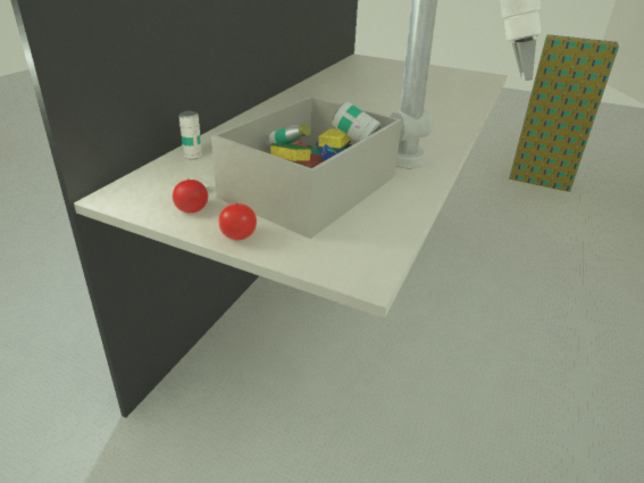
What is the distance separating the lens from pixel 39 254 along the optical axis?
234.3 cm

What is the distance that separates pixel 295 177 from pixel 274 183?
70 millimetres

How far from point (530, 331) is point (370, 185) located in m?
1.195

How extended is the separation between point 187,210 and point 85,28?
47.3 cm

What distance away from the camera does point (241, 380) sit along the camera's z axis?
1781 millimetres

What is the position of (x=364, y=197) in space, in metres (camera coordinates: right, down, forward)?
(0.108, -0.115, 1.245)

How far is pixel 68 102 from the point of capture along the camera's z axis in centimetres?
108.3

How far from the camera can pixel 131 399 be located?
163.1cm

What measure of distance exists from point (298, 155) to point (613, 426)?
1.422 m

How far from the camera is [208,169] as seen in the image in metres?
1.358

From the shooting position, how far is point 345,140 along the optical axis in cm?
124.9

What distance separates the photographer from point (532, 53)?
0.929m

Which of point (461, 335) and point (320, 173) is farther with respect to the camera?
point (461, 335)

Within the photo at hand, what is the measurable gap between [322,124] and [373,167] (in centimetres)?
28.2

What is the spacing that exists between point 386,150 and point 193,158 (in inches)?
22.30

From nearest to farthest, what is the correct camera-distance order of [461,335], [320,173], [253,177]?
[320,173] < [253,177] < [461,335]

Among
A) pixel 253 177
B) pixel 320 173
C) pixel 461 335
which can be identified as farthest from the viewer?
pixel 461 335

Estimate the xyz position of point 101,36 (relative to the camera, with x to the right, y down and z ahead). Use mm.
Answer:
(-523, -485, 1108)

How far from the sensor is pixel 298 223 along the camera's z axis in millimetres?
1091

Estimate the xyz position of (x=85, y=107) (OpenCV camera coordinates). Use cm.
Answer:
(-56.4, -32.0, 112.8)

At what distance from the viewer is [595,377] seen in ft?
6.089
